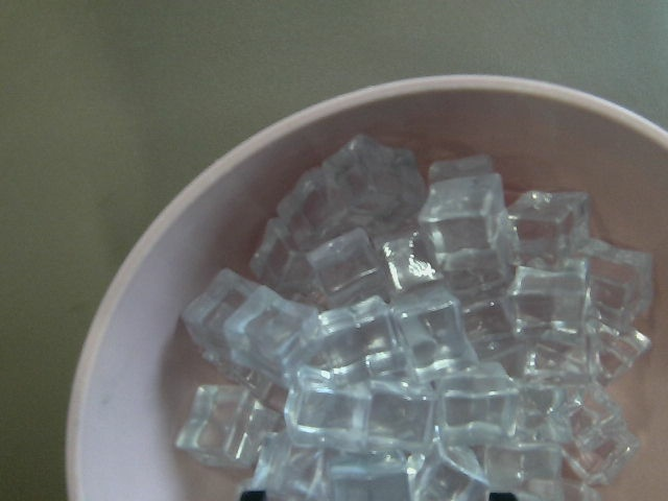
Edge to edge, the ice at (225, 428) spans 28 mm.
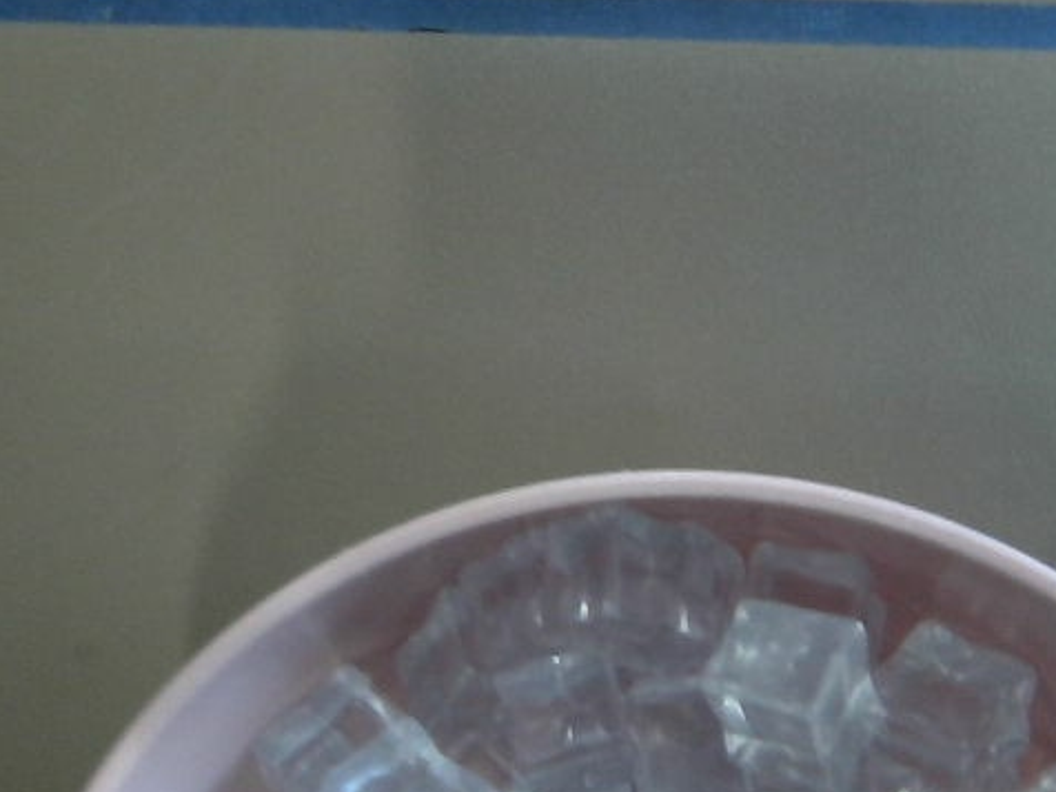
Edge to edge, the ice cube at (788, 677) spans 29 mm.
